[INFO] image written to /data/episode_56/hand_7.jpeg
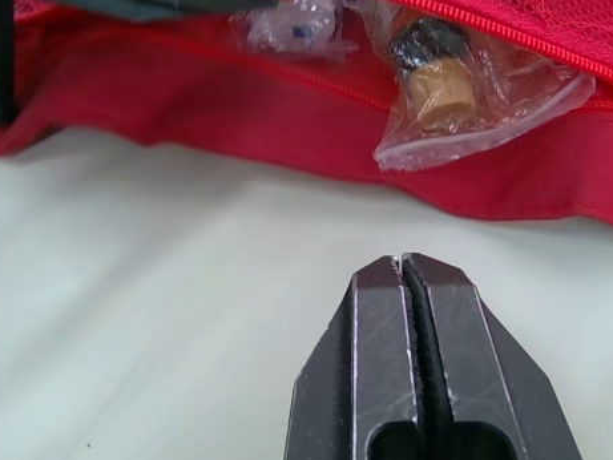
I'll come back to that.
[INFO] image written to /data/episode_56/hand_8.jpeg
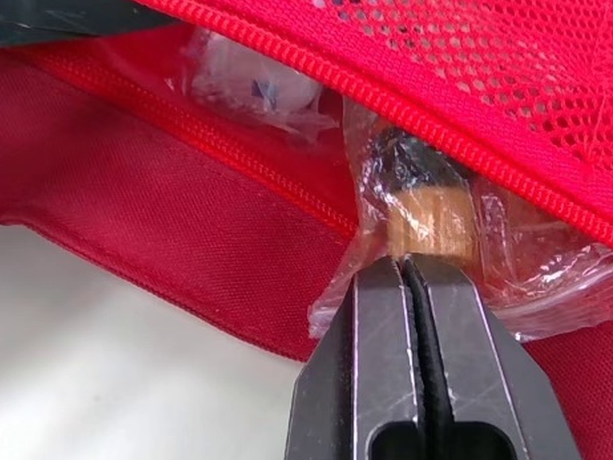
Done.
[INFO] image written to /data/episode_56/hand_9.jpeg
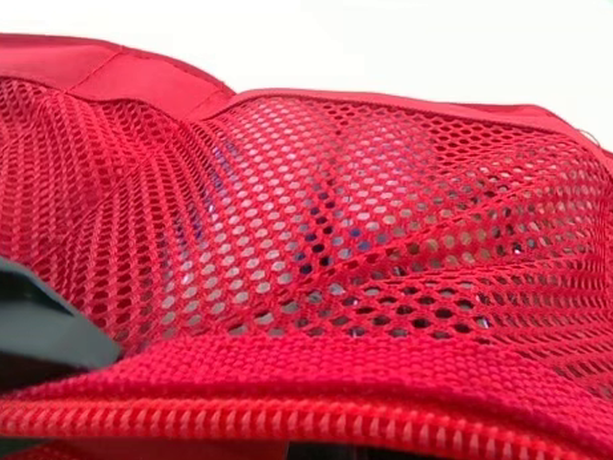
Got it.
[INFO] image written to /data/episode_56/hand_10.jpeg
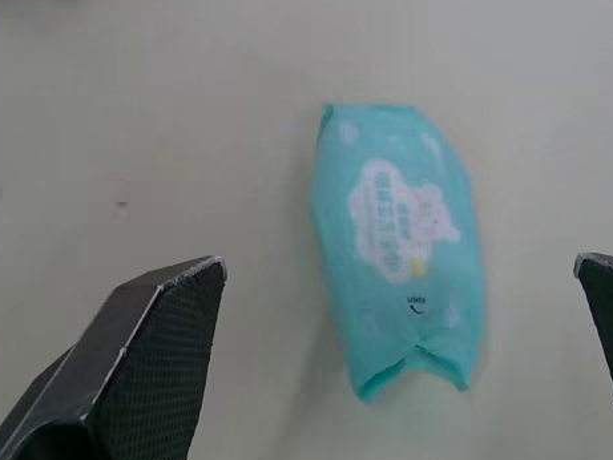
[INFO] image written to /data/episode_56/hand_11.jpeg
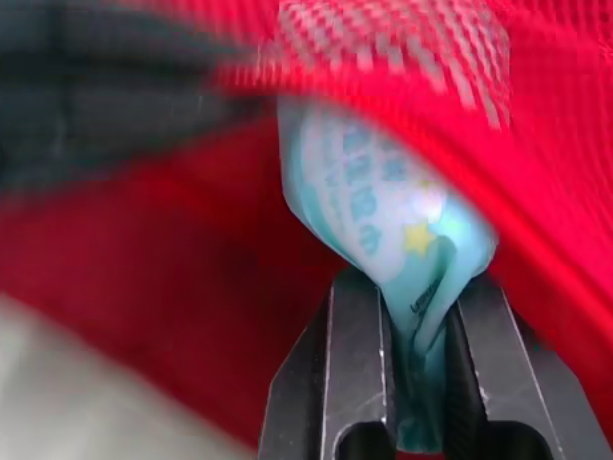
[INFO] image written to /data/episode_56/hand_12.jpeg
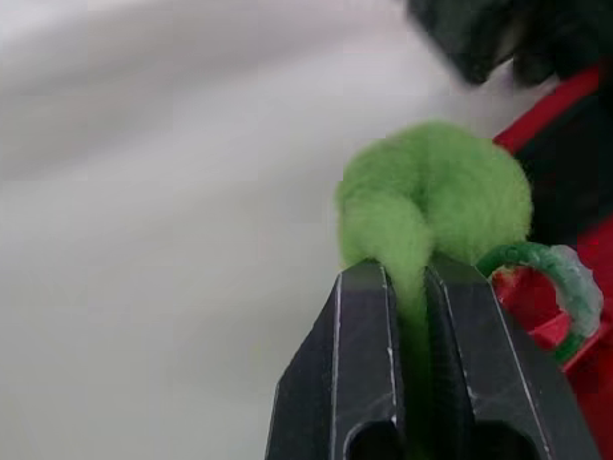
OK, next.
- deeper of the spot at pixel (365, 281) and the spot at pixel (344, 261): The spot at pixel (344, 261)
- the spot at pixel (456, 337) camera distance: 2.6 inches
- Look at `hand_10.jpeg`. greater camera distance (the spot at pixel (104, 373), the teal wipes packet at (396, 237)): The teal wipes packet at (396, 237)
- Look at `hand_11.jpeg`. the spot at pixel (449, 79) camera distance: 2.8 inches
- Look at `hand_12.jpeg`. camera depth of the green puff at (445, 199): 3.9 inches
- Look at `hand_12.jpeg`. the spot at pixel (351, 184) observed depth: 4.3 inches
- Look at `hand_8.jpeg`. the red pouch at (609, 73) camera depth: 4.9 inches
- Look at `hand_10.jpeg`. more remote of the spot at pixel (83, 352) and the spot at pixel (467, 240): The spot at pixel (467, 240)
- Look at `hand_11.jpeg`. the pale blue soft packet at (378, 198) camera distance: 2.7 inches
